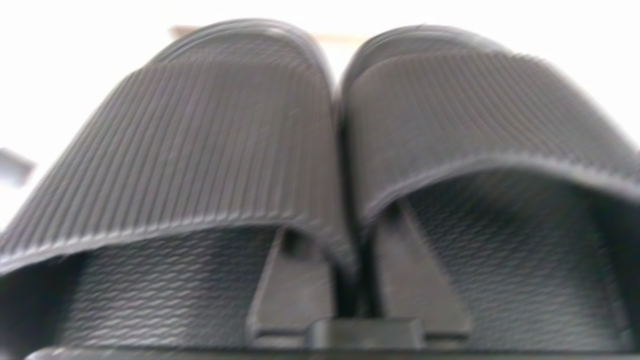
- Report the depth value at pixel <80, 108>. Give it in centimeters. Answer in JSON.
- {"result_cm": 33.9}
